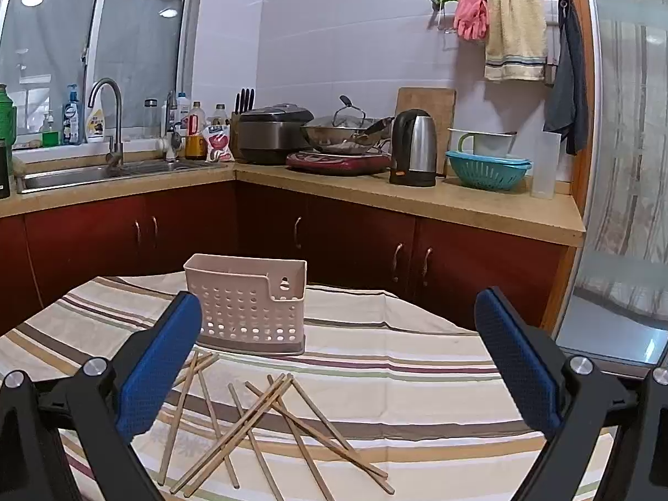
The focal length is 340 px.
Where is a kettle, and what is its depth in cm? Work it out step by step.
Position in the image: (413, 139)
Opposite edges: (391, 146), (436, 148)
Apparent size = √((436 − 391)² + (148 − 146)²) = 45 px
Real size ≈ 13.8 cm
Distance from the camera = focal length × real size ÷ apparent size = 340 × 13.8 ÷ 45 = 104.3 cm
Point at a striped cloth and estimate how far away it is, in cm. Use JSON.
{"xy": [410, 386], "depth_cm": 43.2}
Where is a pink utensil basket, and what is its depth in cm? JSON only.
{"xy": [250, 299], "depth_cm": 47.0}
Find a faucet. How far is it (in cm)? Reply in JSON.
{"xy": [115, 144], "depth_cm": 119.1}
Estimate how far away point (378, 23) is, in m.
1.402
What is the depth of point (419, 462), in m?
0.294
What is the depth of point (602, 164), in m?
1.086
